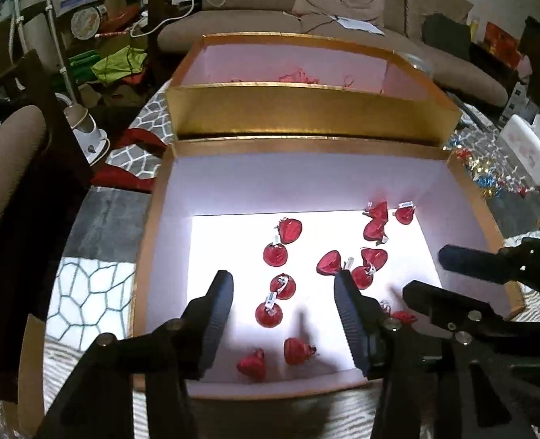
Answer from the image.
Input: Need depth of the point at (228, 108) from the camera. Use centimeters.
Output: 15.3
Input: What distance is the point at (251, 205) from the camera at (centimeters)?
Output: 23.1
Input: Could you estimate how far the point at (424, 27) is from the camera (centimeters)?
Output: 90.7
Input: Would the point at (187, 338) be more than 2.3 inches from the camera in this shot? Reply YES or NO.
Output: YES
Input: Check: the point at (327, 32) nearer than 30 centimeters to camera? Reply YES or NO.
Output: NO
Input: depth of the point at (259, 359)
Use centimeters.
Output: 16.3
